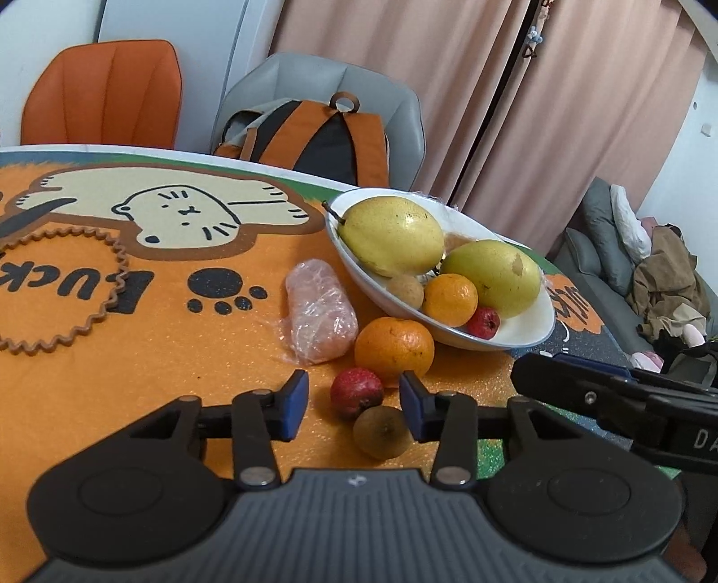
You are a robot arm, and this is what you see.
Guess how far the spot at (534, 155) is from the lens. about 139.5 cm
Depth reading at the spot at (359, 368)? about 16.5 cm
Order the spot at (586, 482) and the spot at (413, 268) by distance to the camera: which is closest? the spot at (586, 482)
